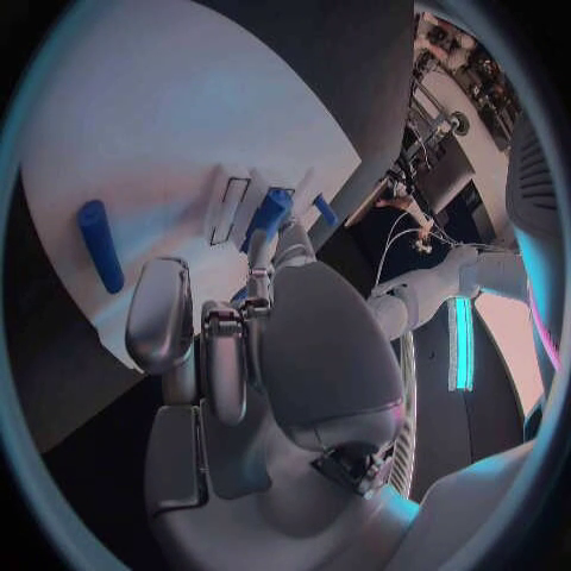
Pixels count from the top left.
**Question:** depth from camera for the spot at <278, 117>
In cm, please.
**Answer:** 8.7 centimetres

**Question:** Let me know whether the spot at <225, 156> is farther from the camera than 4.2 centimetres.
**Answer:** Yes

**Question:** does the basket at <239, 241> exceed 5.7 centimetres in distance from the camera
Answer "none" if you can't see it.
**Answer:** none

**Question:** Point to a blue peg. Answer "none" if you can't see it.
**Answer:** <269, 214>

